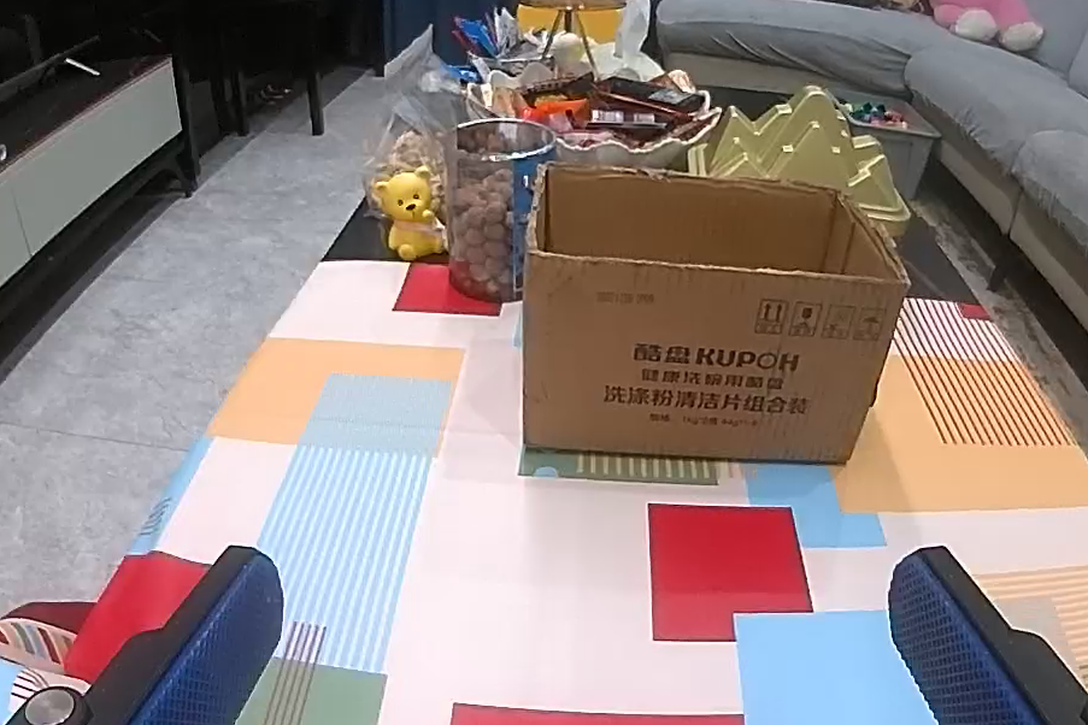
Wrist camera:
* **the long table near (595, 681) distance from viewpoint (cm):** 36.3
* **est. distance the long table near (595, 681) to the open cardboard box near (704, 355) (cm):** 20.2
* **the open cardboard box near (704, 355) breadth (cm):** 22.8
* **the nut jar near (493, 223) camera distance (cm):** 61.2
* **camera depth of the open cardboard box near (704, 355) (cm):** 44.7
